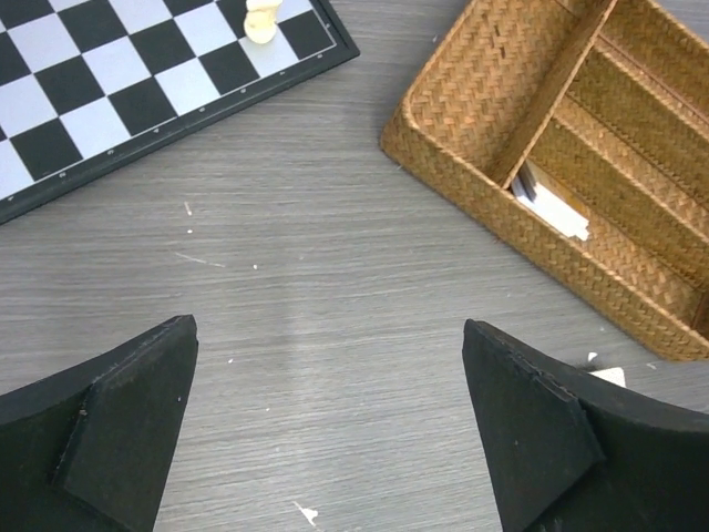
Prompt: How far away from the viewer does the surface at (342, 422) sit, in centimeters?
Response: About 36.8cm.

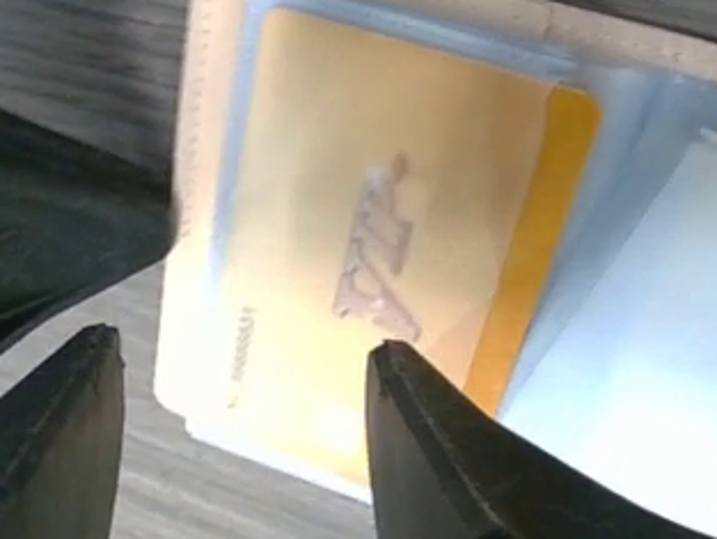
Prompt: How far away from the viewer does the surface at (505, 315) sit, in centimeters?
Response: About 17.9cm.

